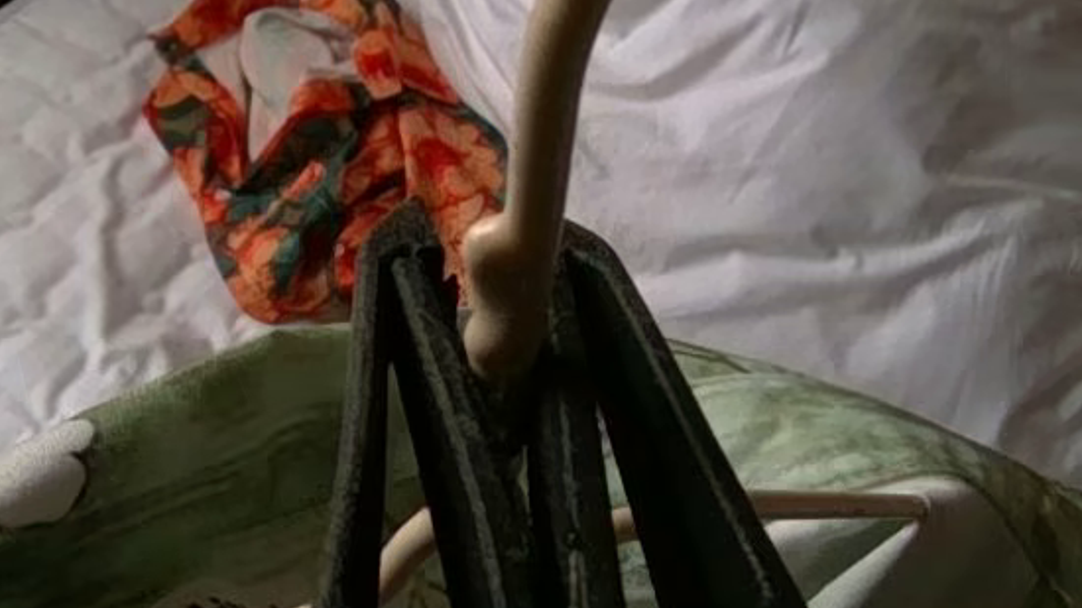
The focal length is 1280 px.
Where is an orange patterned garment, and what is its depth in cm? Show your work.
Position in the image: (380, 140)
Edge pixels: (185, 190), (438, 67)
Size in the image = √((438 − 185)² + (190 − 67)²) = 281 px
Actual size ≈ 22.7 cm
Depth = focal length × actual size ÷ size in the image = 1280 × 22.7 ÷ 281 = 103.4 cm
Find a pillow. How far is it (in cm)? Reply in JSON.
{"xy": [949, 185], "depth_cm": 86.8}
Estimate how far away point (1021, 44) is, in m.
0.894
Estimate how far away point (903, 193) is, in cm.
86.7
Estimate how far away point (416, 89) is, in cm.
100.8
